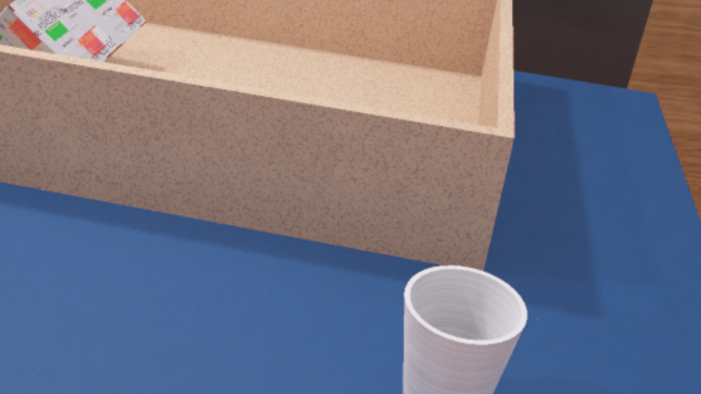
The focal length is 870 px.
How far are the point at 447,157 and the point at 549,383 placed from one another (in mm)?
172

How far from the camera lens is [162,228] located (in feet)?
2.261

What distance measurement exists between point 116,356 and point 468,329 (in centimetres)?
22.8

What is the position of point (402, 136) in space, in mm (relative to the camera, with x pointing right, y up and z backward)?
(38, 45, -639)

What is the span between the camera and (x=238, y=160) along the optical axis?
2.203 ft

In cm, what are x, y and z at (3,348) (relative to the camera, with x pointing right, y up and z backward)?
(-22.4, -9.8, -55.6)

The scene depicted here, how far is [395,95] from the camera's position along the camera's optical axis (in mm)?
947

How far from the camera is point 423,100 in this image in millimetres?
943

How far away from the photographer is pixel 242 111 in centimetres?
64.9

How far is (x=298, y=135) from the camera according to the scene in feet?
2.139

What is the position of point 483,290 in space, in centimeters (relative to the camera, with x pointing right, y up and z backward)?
(8.3, -5.8, -54.8)

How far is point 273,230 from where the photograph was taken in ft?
2.297

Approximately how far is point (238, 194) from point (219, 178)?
0.020m

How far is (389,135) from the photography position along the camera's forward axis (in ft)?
2.100

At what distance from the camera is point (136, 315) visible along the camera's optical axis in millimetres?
598
